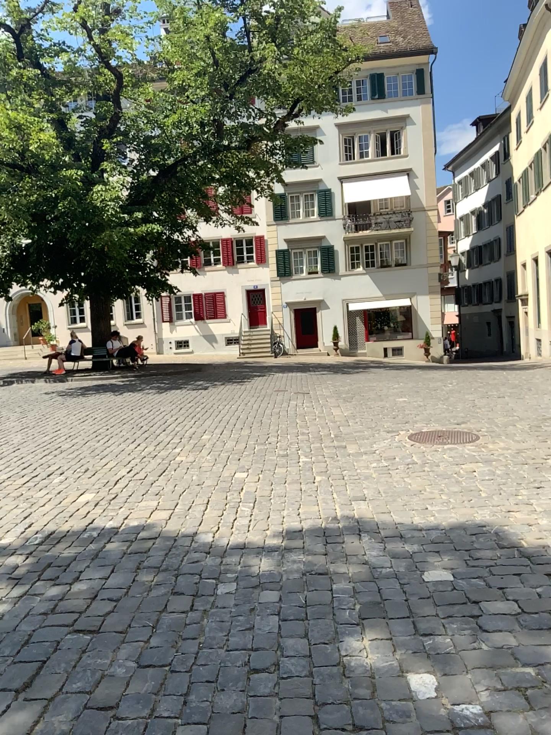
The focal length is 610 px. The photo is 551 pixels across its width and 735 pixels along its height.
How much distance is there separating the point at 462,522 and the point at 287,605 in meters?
1.59

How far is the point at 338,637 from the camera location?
287 centimetres

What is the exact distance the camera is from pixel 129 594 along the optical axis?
11.2 feet

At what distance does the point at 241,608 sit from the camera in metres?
3.18

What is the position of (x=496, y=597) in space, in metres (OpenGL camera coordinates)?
(1.13, -1.19, -3.15)

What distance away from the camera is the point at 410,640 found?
282 centimetres

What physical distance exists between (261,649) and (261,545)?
1243 millimetres

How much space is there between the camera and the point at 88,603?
3.35m

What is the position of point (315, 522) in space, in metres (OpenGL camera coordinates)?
(0.28, -1.12, -4.39)

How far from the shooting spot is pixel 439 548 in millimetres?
3820

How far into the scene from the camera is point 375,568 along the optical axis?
3.59 meters

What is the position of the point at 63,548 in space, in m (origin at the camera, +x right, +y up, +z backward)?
(-1.46, -1.25, -4.20)

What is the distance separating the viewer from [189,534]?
4.32 m

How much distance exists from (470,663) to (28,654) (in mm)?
1990

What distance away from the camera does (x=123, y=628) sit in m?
3.04
